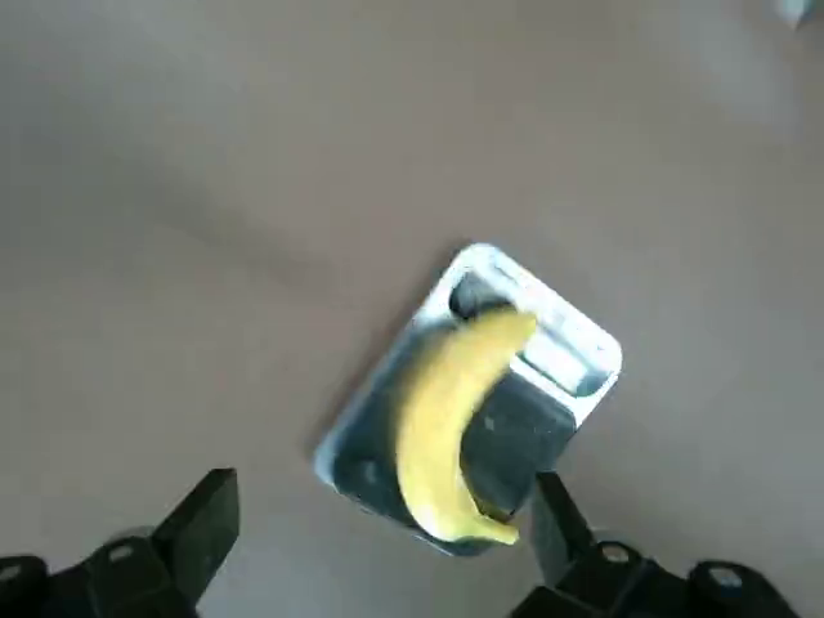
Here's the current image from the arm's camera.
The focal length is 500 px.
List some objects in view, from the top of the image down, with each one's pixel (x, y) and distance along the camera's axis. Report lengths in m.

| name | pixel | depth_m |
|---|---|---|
| silver metal tray | [564, 371] | 0.364 |
| yellow banana | [444, 389] | 0.329 |

